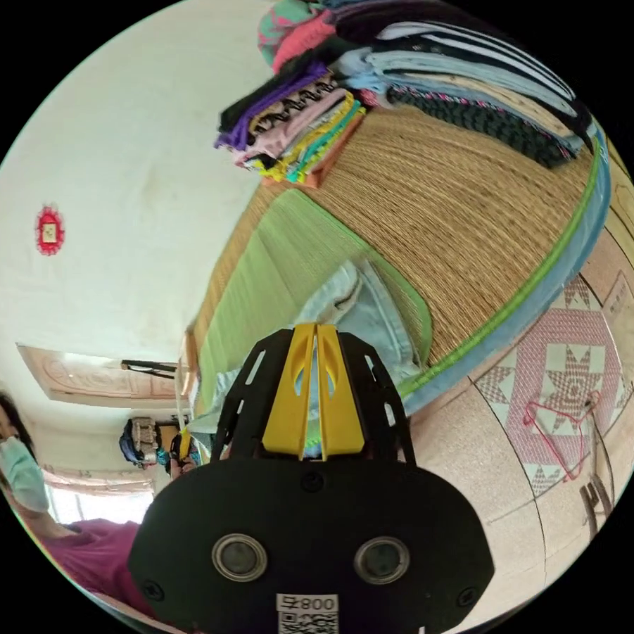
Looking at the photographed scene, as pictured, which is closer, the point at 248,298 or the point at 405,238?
the point at 405,238

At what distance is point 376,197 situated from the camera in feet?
1.334

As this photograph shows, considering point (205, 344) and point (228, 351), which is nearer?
point (228, 351)

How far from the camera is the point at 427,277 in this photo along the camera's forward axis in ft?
1.001

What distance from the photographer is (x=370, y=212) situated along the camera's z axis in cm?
41.4

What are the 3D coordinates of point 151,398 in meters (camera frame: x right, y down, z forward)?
(-2.251, 1.072, 1.960)

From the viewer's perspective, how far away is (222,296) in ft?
3.339

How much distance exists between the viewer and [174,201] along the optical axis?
31.01 inches

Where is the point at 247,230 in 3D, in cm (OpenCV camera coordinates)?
(-35.0, -44.1, 91.4)

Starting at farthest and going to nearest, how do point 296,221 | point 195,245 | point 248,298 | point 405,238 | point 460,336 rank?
1. point 195,245
2. point 248,298
3. point 296,221
4. point 405,238
5. point 460,336

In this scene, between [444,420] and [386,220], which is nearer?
[386,220]

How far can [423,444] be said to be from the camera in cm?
74.5

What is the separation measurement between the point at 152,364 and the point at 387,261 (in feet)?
6.920

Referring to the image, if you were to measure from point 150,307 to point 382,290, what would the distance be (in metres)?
1.533

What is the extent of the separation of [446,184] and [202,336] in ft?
4.820

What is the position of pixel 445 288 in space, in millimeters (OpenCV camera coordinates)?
(208, -48, 279)

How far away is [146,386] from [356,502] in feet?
9.267

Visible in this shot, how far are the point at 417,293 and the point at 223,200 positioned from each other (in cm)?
110.6

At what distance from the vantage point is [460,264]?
0.266 m

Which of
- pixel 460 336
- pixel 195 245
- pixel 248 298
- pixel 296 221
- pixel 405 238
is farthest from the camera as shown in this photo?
pixel 195 245

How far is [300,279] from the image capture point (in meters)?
0.555

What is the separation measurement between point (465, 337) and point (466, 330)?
1.1 cm

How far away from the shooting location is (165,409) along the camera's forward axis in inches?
82.58
